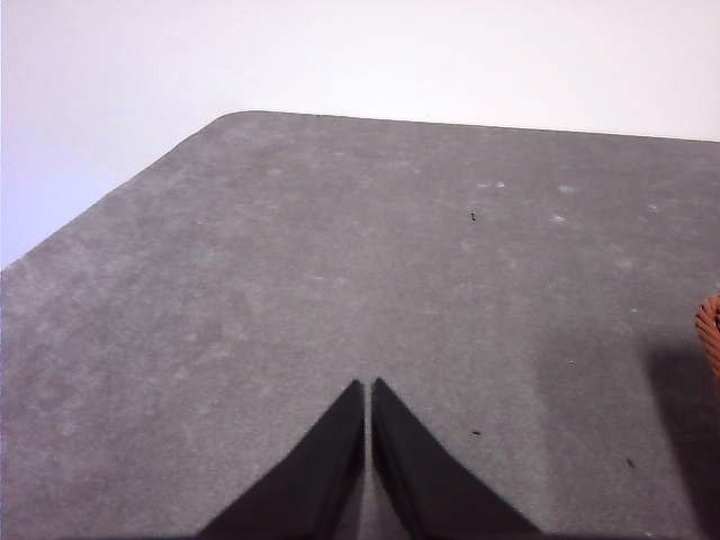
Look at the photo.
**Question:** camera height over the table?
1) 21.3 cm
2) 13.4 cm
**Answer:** 1

